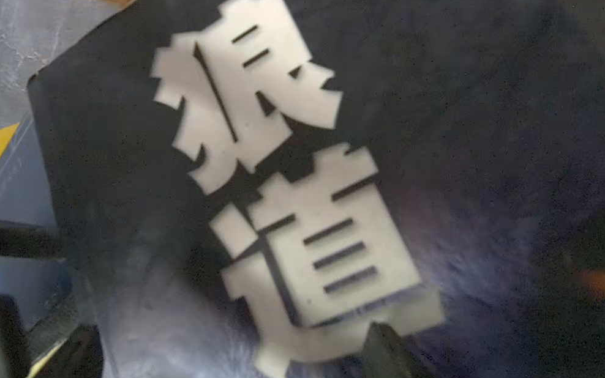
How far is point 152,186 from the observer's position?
0.389ft

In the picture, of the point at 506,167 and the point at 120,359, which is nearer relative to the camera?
the point at 506,167

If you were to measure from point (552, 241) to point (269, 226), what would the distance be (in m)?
0.059

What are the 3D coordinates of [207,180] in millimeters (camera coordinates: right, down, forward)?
(-27, -3, 115)

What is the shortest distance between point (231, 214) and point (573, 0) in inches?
3.83

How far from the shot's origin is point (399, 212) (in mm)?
102

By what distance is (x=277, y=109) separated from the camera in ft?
0.361

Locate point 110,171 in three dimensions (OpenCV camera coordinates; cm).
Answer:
(-6.0, -0.5, 12.2)

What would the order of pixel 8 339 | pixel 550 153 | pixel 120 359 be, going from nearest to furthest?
pixel 8 339 → pixel 550 153 → pixel 120 359

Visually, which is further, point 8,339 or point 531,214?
point 531,214

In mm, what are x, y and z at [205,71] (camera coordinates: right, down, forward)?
(-28, -32, 114)

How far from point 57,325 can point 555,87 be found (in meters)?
0.152

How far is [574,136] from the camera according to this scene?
0.090 metres

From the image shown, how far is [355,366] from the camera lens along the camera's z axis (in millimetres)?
106

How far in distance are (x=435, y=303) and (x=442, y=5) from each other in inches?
2.45

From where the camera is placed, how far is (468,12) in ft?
0.313

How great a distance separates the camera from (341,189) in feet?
0.346

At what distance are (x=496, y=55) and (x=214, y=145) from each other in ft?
0.233

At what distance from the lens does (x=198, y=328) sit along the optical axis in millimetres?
115

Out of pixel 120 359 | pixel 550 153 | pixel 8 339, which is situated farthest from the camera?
pixel 120 359

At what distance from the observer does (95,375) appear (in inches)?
3.66

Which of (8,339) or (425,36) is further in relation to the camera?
(425,36)

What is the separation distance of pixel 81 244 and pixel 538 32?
131mm
